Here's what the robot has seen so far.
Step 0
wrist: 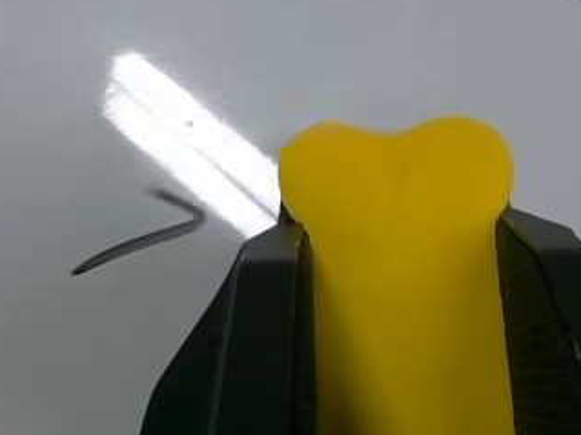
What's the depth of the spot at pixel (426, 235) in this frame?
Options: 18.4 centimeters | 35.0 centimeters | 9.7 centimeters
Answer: 9.7 centimeters
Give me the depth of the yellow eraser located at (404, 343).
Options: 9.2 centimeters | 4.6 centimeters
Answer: 9.2 centimeters
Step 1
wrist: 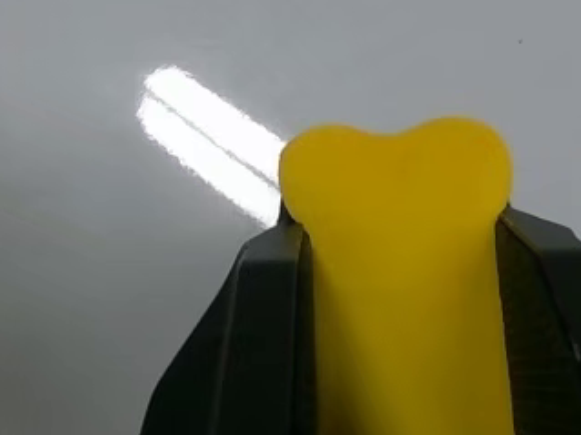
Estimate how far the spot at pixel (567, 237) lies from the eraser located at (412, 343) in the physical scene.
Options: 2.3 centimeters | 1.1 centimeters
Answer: 2.3 centimeters
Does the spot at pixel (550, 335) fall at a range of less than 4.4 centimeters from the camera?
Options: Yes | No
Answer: No
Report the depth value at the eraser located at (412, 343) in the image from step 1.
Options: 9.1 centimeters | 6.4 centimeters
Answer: 9.1 centimeters
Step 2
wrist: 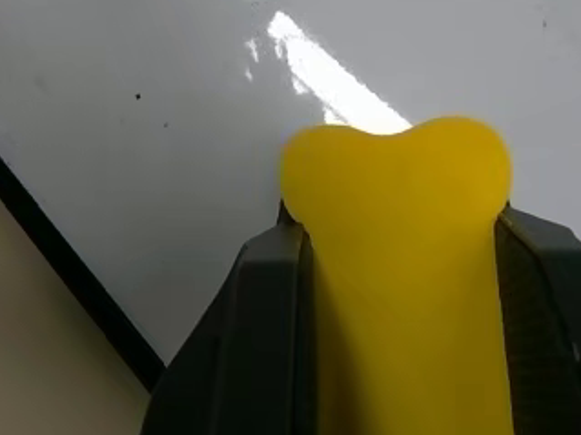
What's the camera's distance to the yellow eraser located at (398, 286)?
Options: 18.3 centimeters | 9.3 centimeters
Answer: 9.3 centimeters
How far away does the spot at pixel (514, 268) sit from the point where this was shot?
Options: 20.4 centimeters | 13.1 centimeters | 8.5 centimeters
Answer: 8.5 centimeters
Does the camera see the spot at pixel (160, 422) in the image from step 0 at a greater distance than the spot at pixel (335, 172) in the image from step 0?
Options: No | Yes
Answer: No
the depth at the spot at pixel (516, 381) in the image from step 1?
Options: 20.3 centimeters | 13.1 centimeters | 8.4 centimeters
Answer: 8.4 centimeters
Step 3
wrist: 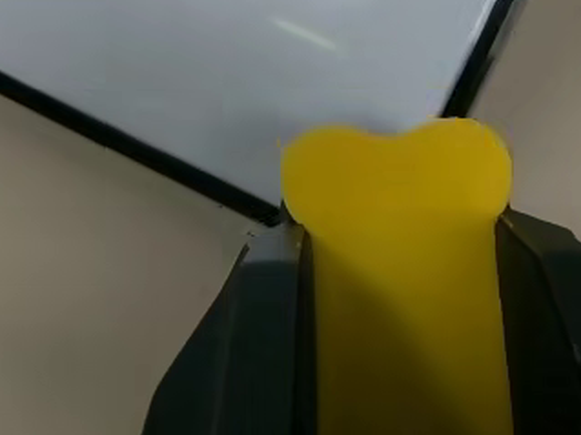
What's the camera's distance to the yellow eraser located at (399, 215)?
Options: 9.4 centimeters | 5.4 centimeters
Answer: 9.4 centimeters
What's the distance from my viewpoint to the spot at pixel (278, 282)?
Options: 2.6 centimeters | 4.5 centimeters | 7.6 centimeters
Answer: 7.6 centimeters
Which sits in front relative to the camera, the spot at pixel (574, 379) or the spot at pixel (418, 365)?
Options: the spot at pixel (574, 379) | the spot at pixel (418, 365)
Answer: the spot at pixel (574, 379)
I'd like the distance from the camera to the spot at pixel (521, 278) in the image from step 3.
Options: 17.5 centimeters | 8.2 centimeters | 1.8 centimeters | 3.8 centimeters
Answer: 8.2 centimeters
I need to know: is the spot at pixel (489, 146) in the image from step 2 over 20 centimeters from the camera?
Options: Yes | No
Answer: No
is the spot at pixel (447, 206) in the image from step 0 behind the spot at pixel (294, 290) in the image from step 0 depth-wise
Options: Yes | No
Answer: Yes
